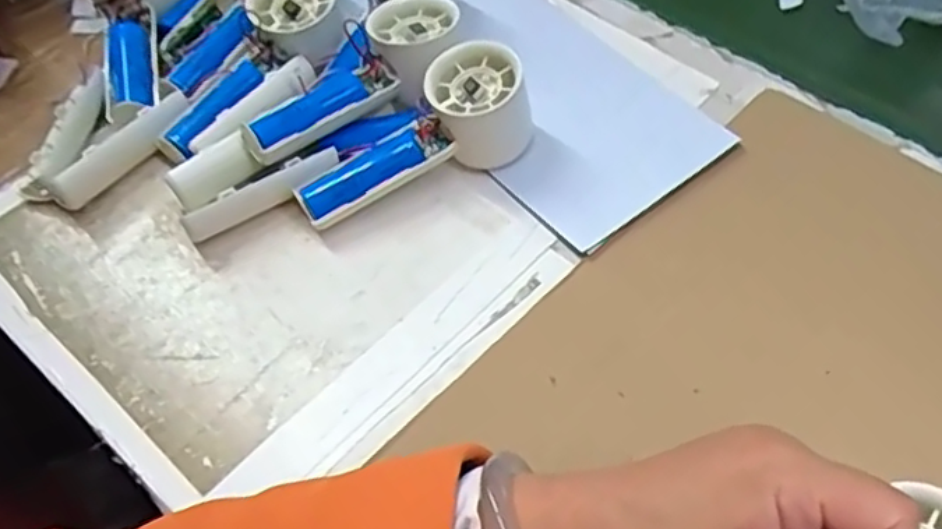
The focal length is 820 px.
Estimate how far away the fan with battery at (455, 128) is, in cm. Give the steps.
Opposite edges: (296, 193), (531, 111)
True size ≈ 15.0 cm
Size in the image = √((531 - 296)² + (193 - 111)²) = 249 px
Distance from the camera = focal length × true size / size in the image = 820 × 15.0 / 249 = 49.4 cm
